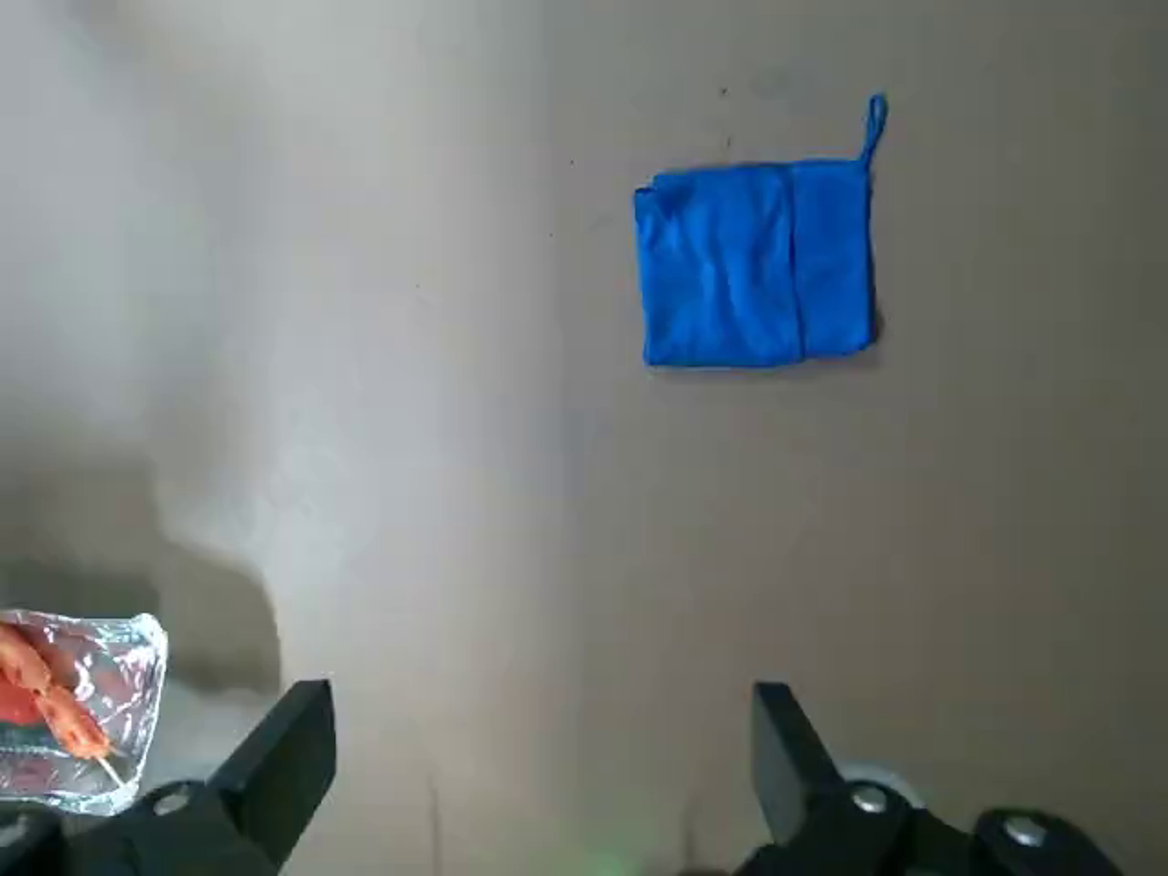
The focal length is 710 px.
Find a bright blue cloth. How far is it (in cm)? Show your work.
Pixel: (752, 250)
Edges: (638, 244), (867, 227)
Size in the image = √((867 - 638)² + (244 - 227)²) = 230 px
Actual size ≈ 17.0 cm
Depth = focal length · actual size / size in the image = 710 · 17.0 / 230 = 52.5 cm
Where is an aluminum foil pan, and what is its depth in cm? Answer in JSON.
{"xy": [112, 661], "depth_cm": 64.5}
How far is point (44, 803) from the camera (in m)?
0.650
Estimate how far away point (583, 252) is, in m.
0.548
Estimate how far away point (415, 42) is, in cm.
53.2
